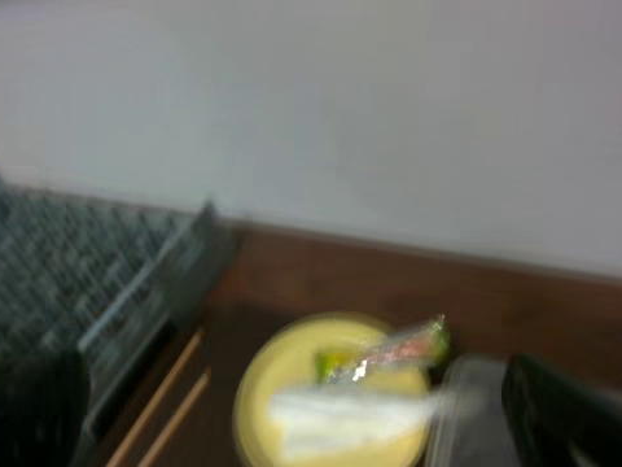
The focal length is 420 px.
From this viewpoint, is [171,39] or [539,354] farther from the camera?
[171,39]

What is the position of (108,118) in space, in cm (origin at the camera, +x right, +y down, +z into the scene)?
(-32.7, -18.5, 65.8)

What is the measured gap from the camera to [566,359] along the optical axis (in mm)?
427

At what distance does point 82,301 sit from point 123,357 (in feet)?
0.54

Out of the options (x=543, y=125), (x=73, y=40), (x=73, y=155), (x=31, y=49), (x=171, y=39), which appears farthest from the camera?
(x=73, y=155)

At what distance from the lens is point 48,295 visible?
22.84 inches

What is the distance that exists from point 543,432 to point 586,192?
0.45m

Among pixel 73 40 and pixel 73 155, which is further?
pixel 73 155

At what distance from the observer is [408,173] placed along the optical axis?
518 millimetres

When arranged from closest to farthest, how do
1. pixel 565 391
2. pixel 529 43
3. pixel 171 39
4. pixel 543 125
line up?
pixel 565 391
pixel 529 43
pixel 543 125
pixel 171 39

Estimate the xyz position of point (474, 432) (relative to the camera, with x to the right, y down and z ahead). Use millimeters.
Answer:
(131, 160, 343)

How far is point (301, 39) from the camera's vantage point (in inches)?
18.11

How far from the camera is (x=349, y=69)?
1.516 feet

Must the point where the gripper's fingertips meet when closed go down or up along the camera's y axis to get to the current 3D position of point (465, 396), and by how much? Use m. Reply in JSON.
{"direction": "down", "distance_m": 0.085}

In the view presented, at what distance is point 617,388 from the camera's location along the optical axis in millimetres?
400

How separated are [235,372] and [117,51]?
0.46 m

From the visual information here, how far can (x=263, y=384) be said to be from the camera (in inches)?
17.40

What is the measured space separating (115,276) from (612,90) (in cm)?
61.1

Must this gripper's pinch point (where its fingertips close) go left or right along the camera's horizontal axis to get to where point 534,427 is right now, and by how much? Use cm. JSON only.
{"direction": "right", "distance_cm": 5.0}

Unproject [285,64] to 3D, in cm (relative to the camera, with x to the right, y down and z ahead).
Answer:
(-3.0, -19.6, 48.6)

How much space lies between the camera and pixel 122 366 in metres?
0.45

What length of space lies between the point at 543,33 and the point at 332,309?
352 mm

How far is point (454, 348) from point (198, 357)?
0.28m

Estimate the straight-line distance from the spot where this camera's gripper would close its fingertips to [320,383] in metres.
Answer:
0.36

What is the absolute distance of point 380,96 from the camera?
1.539 ft

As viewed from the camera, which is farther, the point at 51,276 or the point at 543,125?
the point at 51,276

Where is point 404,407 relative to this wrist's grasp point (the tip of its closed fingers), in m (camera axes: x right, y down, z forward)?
(0.090, 0.125, 0.294)
